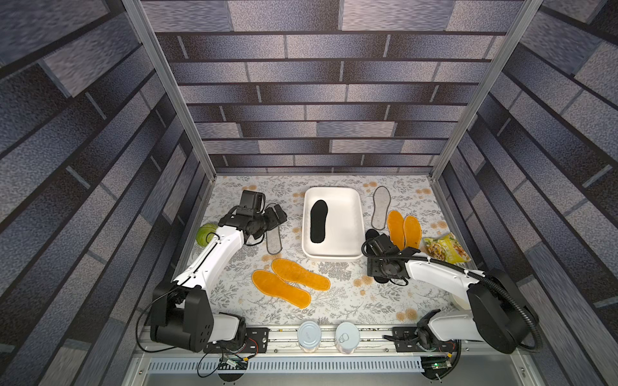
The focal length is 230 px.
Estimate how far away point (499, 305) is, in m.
0.473
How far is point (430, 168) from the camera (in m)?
1.252
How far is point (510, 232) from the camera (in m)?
0.798
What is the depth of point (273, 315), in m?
0.808
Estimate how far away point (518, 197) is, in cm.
76.7
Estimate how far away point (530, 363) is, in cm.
72.2
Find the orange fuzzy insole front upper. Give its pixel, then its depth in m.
(286, 270), 0.901 m
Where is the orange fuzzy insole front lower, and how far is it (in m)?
(266, 282), 0.872 m
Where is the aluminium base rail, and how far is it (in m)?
(405, 353), 0.733 m
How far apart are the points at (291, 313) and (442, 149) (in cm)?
101.5
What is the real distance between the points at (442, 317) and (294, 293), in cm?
47.1
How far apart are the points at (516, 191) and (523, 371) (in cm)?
55.1
